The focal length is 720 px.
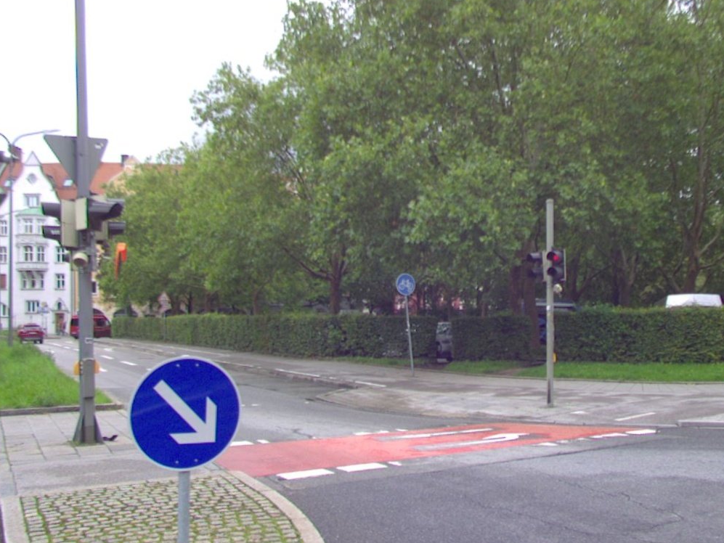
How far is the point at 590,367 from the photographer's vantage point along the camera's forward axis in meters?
21.4

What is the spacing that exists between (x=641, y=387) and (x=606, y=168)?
7300mm

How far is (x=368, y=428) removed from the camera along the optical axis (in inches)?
439

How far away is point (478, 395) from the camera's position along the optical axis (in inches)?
621

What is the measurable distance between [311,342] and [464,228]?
14.1 m

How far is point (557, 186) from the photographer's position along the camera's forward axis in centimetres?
1974

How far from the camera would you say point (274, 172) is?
37.5 m

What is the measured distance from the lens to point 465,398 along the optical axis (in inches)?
590

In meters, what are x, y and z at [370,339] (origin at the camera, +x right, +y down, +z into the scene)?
(0.38, 2.51, 27.50)

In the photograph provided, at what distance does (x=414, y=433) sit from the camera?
10419 millimetres

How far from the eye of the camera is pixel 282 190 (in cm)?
3695

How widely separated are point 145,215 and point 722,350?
47.2 metres

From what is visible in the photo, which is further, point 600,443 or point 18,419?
point 18,419

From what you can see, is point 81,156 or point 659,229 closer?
point 81,156

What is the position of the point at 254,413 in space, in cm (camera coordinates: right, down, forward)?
(-200, 260, 1371)

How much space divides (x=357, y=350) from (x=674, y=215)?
511 inches

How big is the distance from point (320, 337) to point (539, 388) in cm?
1497

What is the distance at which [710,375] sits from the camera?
17.4 m

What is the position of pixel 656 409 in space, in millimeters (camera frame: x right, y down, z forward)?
(5373, 2436, 12716)

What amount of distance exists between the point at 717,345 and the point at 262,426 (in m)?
15.4

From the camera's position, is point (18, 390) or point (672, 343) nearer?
point (18, 390)

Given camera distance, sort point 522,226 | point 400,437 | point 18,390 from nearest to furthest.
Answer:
1. point 400,437
2. point 18,390
3. point 522,226

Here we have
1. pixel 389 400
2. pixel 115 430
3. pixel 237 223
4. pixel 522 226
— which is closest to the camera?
pixel 115 430
